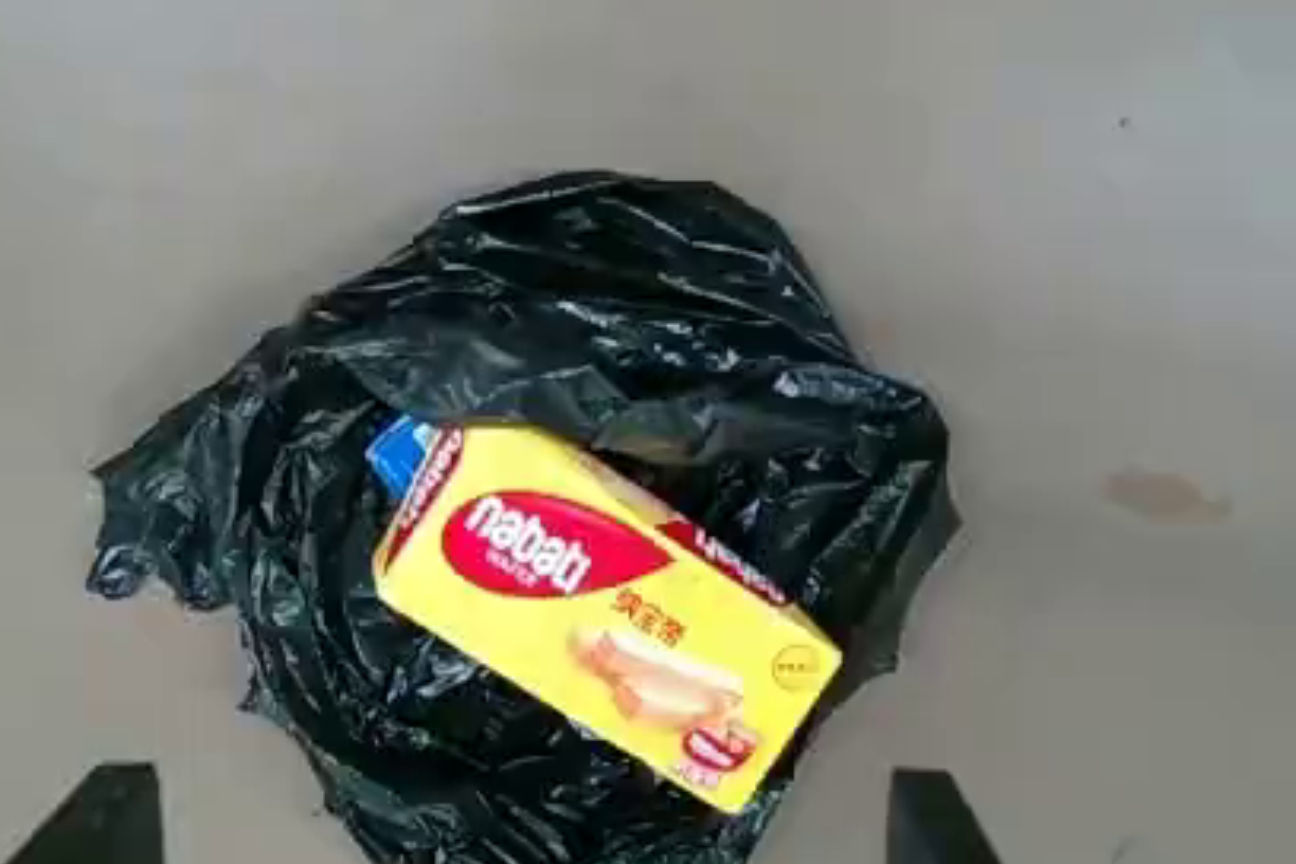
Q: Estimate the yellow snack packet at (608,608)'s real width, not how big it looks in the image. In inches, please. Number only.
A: 4.1
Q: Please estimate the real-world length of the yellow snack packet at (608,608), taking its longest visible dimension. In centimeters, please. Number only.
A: 21.1
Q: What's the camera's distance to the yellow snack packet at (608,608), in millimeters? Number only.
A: 550
